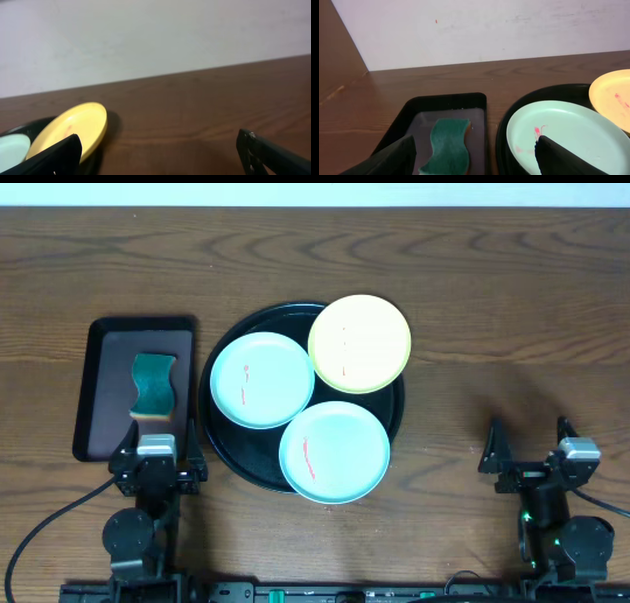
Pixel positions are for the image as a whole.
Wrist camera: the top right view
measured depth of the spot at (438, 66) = 638 millimeters
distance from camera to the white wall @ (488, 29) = 547 millimeters
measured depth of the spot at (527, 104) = 356 millimeters
